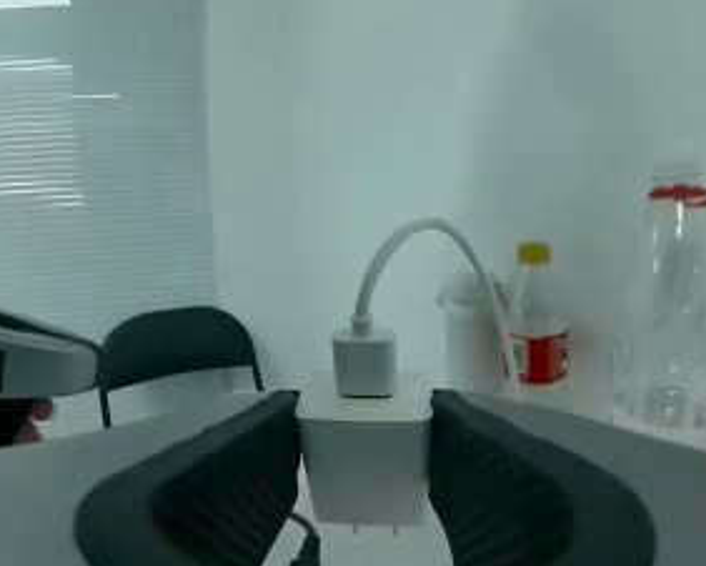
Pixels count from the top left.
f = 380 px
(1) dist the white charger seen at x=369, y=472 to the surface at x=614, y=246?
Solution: 11.1 inches
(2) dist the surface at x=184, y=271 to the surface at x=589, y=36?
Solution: 46.1 inches
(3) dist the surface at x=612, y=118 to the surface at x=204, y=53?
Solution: 48.3 inches
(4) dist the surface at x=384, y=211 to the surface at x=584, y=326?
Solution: 15.7 inches
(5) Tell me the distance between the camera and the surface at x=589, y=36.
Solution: 9.6 inches
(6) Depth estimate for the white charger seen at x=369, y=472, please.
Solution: 4.2 inches
